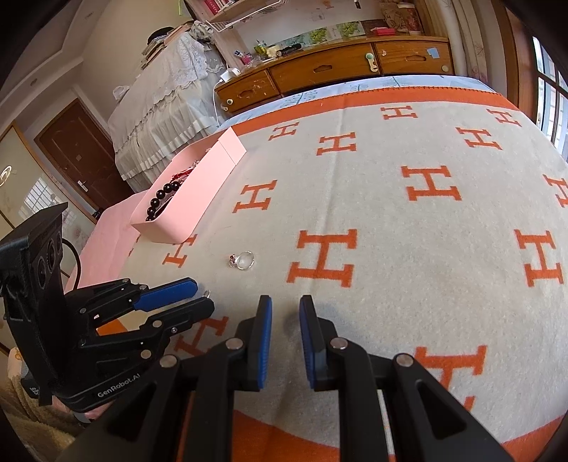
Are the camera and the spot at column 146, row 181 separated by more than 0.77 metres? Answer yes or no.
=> Yes.
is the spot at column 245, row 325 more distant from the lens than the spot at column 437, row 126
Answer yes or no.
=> No.
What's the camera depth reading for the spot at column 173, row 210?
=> 0.218 metres.
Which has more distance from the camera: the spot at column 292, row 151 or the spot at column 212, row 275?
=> The spot at column 292, row 151.
